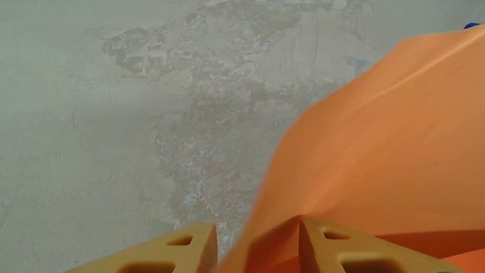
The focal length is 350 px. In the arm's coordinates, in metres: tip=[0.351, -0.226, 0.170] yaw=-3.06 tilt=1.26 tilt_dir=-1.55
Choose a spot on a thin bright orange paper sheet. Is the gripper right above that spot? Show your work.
Thin bright orange paper sheet: at (429, 185)
Where the gripper would land: (255, 235)
Offset right in the image ≈ 0.058 m
Offset up in the image ≈ 0.021 m
Image right, in the arm's axes = (cos(yaw), sin(yaw)) = (cos(-3.06), sin(-3.06)) = (-0.997, -0.082)
Image up, in the arm's axes = (-sin(yaw), cos(yaw)) = (0.082, -0.997)
Move = offset right * image right + offset up * image up = 0.058 * (-0.997, -0.082) + 0.021 * (0.082, -0.997) = (-0.056, -0.026) m
New position = tip + move = (0.351, -0.226) + (-0.056, -0.026) = (0.295, -0.252) m
Length of the move = sqrt((-0.056)^2 + (-0.026)^2) = 0.062 m
Lined up (within 0.02 m)? 0.062 >= 0.02, so no
